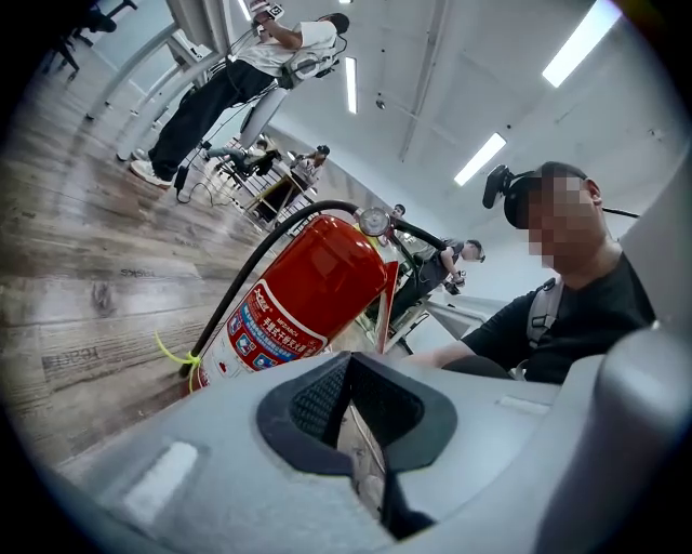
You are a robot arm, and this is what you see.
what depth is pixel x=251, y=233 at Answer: 134 centimetres.
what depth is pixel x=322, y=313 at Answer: 16 centimetres.
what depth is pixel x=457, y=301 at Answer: 275 centimetres.
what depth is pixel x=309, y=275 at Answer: 16 centimetres.
